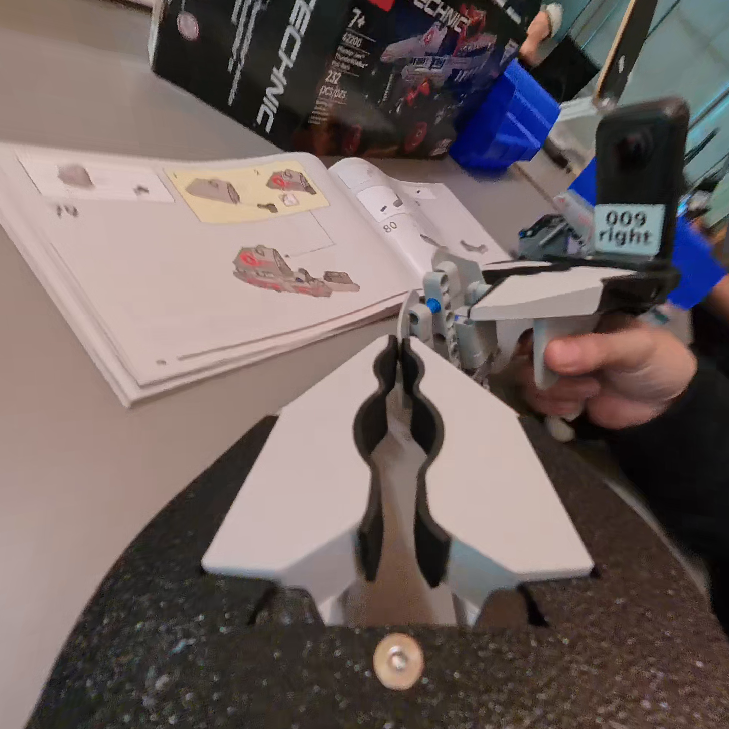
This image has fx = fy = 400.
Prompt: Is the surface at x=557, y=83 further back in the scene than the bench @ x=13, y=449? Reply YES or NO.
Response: YES

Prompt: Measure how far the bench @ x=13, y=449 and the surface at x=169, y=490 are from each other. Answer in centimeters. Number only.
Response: 4.3

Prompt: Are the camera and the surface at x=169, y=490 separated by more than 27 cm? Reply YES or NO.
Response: NO

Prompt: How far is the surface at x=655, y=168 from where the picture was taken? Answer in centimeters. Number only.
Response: 21.6

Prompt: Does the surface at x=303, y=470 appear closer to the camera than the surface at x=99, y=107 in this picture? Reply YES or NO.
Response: YES

